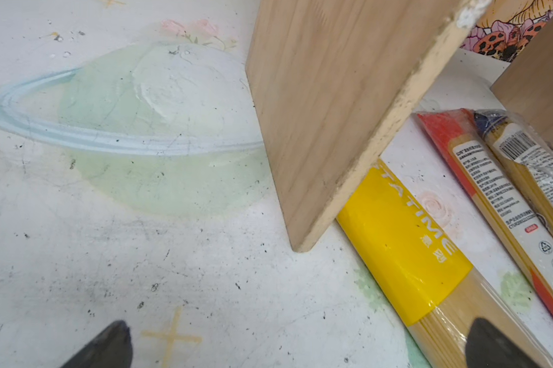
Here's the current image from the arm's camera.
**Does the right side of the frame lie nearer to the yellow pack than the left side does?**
Yes

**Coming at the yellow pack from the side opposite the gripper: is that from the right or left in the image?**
Right

